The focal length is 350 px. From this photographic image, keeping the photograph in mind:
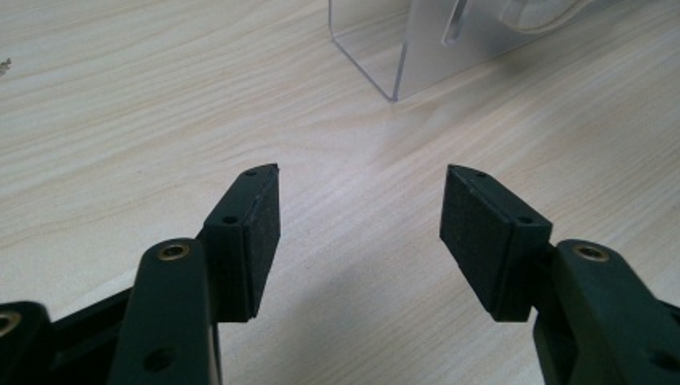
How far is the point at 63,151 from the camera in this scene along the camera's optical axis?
0.162 m

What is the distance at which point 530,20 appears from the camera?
15.7 cm

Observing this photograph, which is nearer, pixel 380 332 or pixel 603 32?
pixel 380 332

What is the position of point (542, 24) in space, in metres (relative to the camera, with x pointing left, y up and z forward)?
(-0.088, 0.072, 0.149)

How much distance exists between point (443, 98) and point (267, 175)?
128 millimetres

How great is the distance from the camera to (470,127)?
0.581 feet

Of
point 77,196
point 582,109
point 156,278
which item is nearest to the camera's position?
point 156,278

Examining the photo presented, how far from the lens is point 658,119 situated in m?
0.184

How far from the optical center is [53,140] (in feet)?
0.544

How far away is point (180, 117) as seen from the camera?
0.576 feet

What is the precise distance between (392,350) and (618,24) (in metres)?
0.261

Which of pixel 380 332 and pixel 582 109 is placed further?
pixel 582 109

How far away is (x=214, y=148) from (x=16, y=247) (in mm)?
86

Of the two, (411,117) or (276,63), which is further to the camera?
(276,63)

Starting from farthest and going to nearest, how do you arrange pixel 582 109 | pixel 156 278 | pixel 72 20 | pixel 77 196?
pixel 72 20
pixel 582 109
pixel 77 196
pixel 156 278

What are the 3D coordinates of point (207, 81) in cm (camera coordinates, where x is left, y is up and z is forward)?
(7.2, 6.1, 19.0)

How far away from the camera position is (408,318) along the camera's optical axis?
4.98 inches

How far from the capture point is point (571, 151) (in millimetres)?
171

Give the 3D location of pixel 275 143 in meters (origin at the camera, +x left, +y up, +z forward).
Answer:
(0.031, 0.023, 0.168)

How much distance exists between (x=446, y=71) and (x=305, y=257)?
12.6cm

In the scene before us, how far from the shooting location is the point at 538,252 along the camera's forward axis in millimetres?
76

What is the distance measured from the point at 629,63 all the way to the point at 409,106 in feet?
0.474

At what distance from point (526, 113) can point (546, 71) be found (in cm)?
4.1
